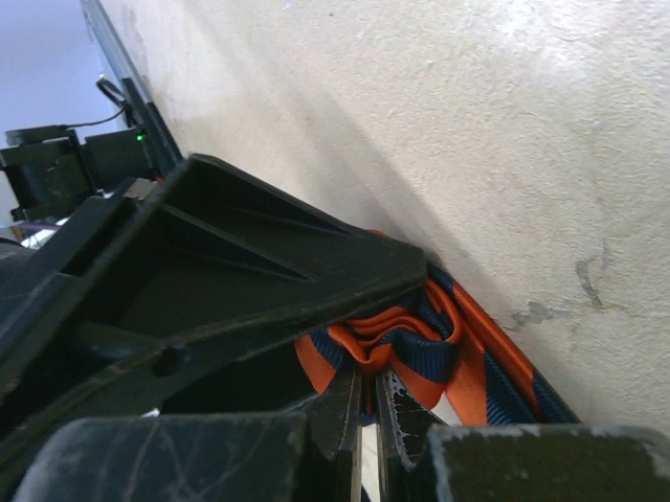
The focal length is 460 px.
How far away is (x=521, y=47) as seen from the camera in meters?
0.10

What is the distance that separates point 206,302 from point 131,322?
0.02 meters

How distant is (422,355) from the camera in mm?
140

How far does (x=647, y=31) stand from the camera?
0.07m

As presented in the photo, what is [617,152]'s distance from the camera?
86 millimetres

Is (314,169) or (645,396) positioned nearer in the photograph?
(645,396)

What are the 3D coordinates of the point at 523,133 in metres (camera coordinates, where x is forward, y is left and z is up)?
(0.104, -0.045, 0.028)

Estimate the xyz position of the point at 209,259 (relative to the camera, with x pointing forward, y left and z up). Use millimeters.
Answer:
(138, 36, -3)

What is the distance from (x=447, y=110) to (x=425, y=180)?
25 mm

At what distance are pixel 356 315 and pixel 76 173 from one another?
1.394ft

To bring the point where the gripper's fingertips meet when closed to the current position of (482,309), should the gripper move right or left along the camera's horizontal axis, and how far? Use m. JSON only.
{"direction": "right", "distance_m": 0.034}

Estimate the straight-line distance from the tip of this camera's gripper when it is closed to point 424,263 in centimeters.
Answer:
3.8

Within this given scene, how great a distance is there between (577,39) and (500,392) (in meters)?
0.10

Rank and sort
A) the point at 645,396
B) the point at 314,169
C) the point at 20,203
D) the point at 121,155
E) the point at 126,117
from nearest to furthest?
1. the point at 645,396
2. the point at 314,169
3. the point at 20,203
4. the point at 121,155
5. the point at 126,117

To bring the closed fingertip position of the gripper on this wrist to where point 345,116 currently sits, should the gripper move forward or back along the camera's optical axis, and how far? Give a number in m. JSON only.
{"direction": "forward", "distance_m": 0.026}

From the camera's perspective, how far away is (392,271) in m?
0.14

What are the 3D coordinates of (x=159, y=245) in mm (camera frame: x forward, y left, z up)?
(134, 49, 2)

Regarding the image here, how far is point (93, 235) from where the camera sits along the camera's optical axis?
5.15 inches

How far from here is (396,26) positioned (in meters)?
0.13

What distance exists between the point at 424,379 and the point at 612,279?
0.219ft

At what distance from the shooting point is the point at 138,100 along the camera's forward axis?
531 millimetres

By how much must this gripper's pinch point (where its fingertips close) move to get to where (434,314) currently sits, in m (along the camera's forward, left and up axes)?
(0.002, -0.021, 0.017)

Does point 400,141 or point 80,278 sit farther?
point 400,141

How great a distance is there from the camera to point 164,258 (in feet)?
0.45

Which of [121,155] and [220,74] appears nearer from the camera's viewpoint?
[220,74]

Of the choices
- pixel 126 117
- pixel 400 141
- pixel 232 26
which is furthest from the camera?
pixel 126 117

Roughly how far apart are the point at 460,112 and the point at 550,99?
0.093ft
